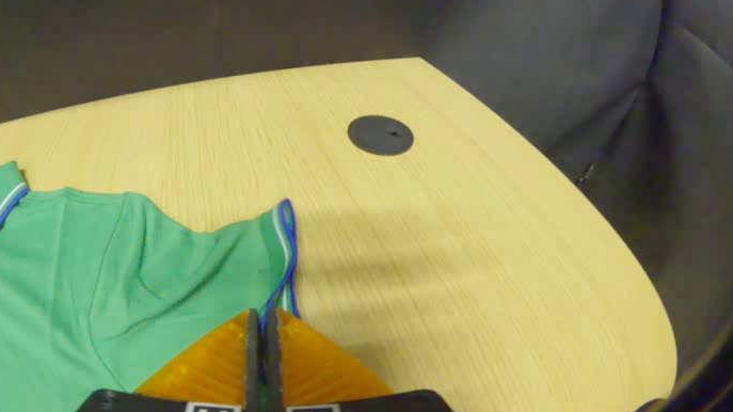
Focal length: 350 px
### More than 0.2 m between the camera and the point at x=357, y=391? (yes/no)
no

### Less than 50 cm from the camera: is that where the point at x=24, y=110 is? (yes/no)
yes

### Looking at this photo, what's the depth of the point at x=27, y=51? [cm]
15.9 cm

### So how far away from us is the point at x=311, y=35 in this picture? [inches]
11.8 in

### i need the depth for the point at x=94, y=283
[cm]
13.8 cm

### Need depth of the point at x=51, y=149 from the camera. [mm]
200 mm

